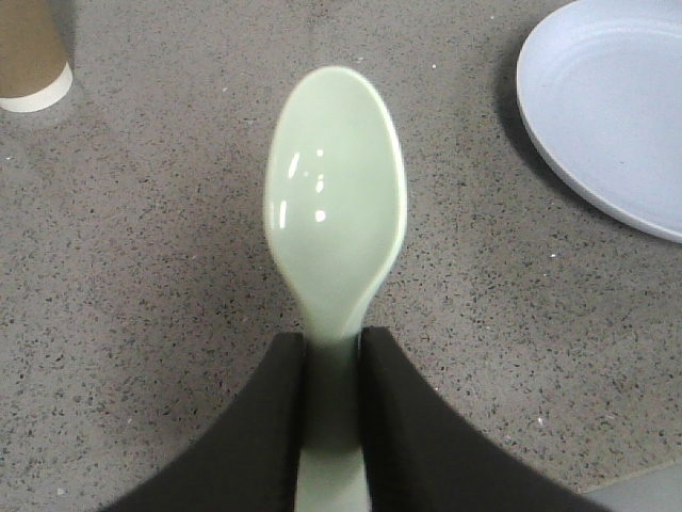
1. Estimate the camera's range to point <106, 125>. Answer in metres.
It's roughly 0.379 metres from the lens.
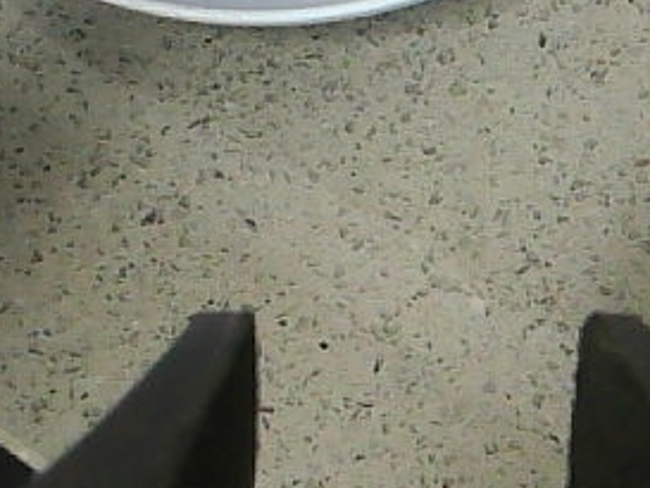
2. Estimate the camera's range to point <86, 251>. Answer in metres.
It's roughly 0.275 metres from the lens.
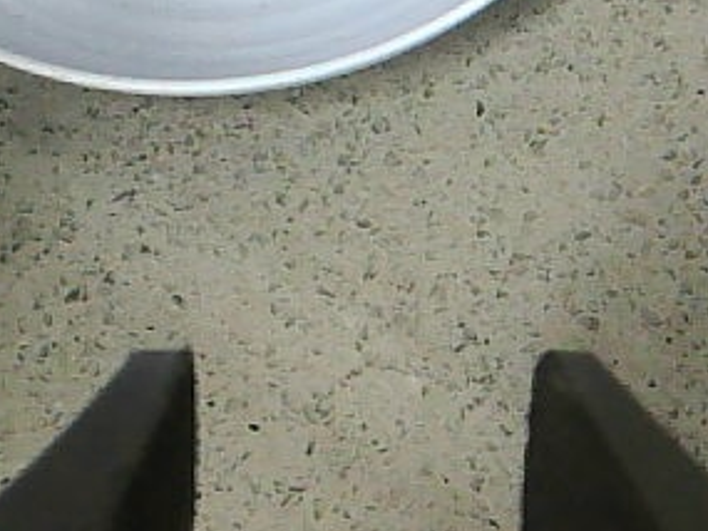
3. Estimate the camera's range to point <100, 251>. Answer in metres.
It's roughly 0.277 metres from the lens.
